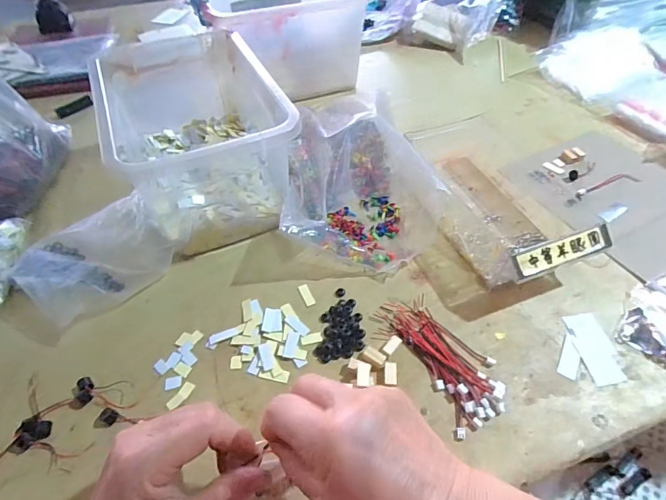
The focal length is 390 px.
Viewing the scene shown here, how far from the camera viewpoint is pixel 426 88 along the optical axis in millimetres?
738

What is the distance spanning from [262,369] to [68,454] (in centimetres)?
17.1

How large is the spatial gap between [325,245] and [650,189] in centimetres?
45.6

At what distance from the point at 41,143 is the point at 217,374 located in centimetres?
44.1

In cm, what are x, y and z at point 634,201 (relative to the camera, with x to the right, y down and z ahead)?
(40.5, -6.6, 52.8)

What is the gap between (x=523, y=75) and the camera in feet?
2.47

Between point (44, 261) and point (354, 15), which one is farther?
point (354, 15)

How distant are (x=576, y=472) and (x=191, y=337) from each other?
27.33 inches

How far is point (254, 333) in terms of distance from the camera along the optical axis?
0.40 meters

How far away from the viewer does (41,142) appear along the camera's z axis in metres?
0.56

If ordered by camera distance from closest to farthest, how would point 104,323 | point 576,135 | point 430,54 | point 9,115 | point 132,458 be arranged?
point 132,458, point 104,323, point 9,115, point 576,135, point 430,54

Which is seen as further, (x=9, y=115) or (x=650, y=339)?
(x=9, y=115)

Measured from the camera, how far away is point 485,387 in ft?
1.17

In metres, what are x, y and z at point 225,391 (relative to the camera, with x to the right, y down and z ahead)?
(-0.100, 0.130, 0.363)

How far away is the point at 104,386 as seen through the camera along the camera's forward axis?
0.36 meters

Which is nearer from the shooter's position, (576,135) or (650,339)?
(650,339)

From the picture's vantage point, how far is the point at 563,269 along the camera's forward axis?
45.6 centimetres

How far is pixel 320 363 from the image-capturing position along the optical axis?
0.38 metres

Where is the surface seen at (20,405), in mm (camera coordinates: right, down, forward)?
(-285, 141, 358)

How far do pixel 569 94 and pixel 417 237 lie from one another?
0.47 meters

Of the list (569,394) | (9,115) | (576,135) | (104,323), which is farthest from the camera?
(576,135)

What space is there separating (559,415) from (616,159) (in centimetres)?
42.6

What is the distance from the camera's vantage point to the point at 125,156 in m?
0.44
